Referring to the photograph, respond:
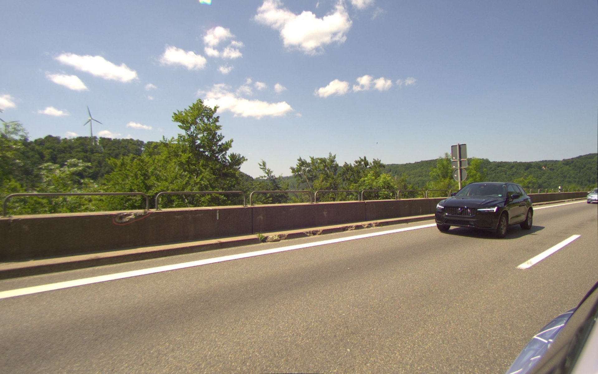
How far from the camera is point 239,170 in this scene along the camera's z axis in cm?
1802

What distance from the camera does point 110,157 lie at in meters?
14.5

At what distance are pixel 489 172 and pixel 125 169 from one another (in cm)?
3562

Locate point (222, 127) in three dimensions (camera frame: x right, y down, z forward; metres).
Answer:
(-3.42, -2.53, 14.64)

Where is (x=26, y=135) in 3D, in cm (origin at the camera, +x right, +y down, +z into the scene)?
(-1458, -253, 1677)

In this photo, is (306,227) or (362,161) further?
(362,161)

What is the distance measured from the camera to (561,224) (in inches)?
461

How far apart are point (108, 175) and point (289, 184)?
9.11 meters

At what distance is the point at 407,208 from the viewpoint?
1336 centimetres

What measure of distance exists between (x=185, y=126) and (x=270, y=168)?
16.3 feet

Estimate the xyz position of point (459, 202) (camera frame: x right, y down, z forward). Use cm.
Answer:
(500, 56, 938)

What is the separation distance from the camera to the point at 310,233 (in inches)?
347

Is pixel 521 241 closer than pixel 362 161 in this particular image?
Yes

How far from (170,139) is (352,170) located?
11.4 metres

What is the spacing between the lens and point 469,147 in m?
17.6

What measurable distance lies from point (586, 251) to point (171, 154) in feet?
54.0

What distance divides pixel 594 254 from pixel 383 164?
16186 mm

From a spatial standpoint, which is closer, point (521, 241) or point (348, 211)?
point (521, 241)

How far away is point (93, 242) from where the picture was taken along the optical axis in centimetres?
603

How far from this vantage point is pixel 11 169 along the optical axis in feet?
50.1

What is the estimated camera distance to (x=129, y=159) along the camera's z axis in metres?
14.9

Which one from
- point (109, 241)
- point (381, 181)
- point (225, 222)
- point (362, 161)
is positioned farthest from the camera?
point (362, 161)

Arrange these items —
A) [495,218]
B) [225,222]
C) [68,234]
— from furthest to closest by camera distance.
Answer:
[495,218] > [225,222] > [68,234]
